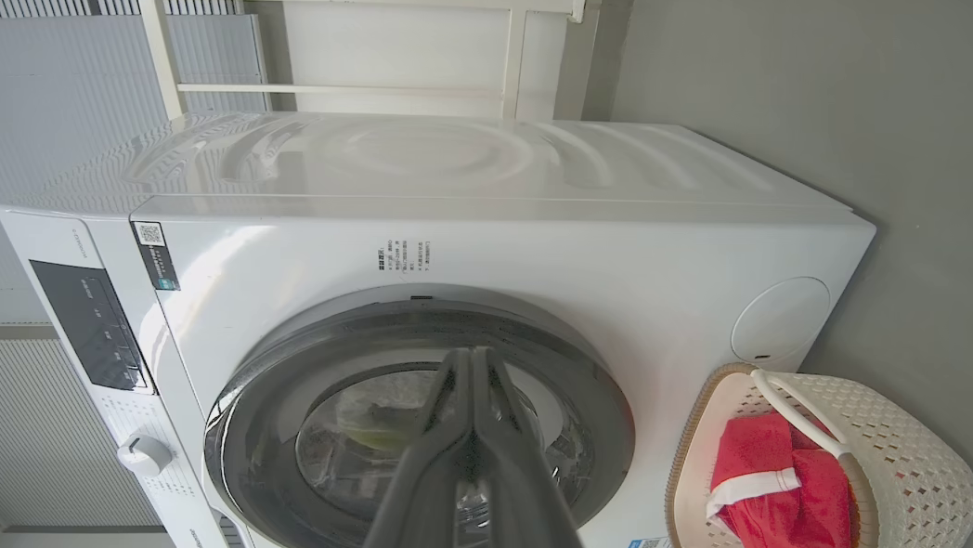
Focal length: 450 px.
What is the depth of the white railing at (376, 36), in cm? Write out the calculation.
True size ≈ 79.3 cm
Edge pixels: (147, 36), (524, 36)
Size in the image = 524 - 147 = 377 px
Distance = focal length · true size / size in the image = 450 · 79.3 / 377 = 94.7 cm
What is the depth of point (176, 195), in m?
0.412
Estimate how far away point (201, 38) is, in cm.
99.1
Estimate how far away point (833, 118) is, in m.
0.470
